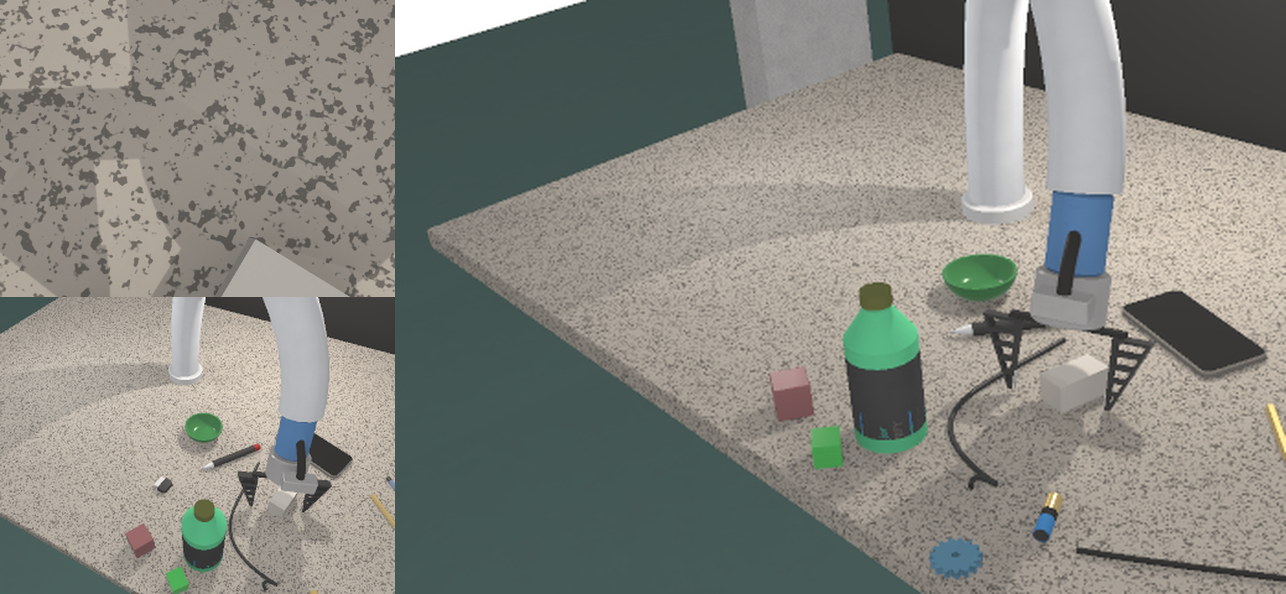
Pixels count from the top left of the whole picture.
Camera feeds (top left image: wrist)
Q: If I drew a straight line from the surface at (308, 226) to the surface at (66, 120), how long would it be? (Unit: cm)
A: 7 centimetres
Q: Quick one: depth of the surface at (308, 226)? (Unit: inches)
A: 4 inches
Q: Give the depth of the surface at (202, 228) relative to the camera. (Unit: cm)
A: 10 centimetres
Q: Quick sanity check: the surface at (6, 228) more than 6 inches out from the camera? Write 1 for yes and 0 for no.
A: 0
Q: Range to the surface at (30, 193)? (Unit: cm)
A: 11 centimetres
